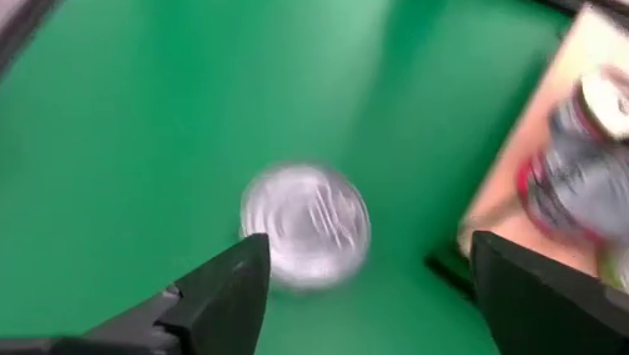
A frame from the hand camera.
Is point <21, 139> at a shallower depth than point <199, 60>?

Yes.

Which is nearer in depth, point <454, 177> or point <612, 310>? Tell me briefly.

It looks like point <612, 310> is nearer.

What's the range from the camera to point <356, 285>? Answer in millimetres. Tell me briefly.

288 millimetres or so.

From the camera, how far is point <239, 192>? Answer in millimetres. Tell me briefly.

Depth: 301 millimetres.

